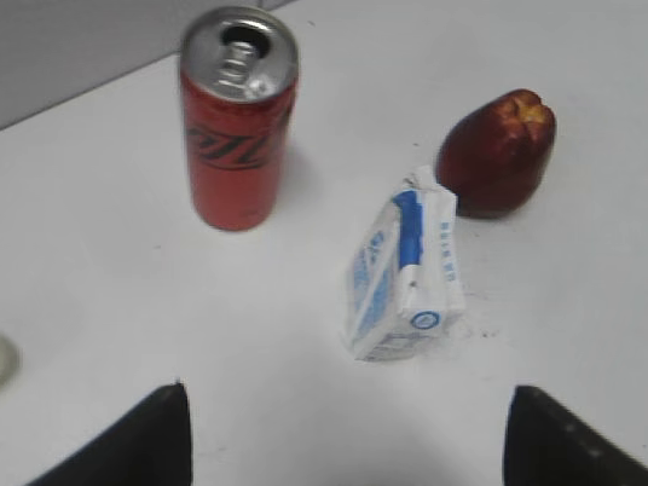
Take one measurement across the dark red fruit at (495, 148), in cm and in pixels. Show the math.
Actual size ≈ 6.8 cm
Opposite edges: (471, 112), (528, 198)
Size in the image = √((528 − 471)² + (198 − 112)²) = 103 px
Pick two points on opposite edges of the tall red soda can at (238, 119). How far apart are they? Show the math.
Actual size ≈ 5.3 cm
Opposite edges: (183, 119), (290, 119)
Size in the image = 290 − 183 = 107 px
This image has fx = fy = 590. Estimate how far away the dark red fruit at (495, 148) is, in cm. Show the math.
Depth = focal length × actual size ÷ size in the image = 590 × 6.8 ÷ 103 = 39.0 cm
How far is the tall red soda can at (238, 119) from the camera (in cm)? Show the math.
Depth = focal length × actual size ÷ size in the image = 590 × 5.3 ÷ 107 = 29.2 cm
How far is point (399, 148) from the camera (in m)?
0.441
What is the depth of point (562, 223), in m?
0.447
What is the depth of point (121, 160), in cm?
38.9
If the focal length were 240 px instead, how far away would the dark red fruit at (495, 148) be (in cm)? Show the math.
Depth = focal length × actual size ÷ size in the image = 240 × 6.8 ÷ 103 = 15.8 cm
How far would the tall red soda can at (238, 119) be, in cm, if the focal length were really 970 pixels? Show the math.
Depth = focal length × actual size ÷ size in the image = 970 × 5.3 ÷ 107 = 48.0 cm
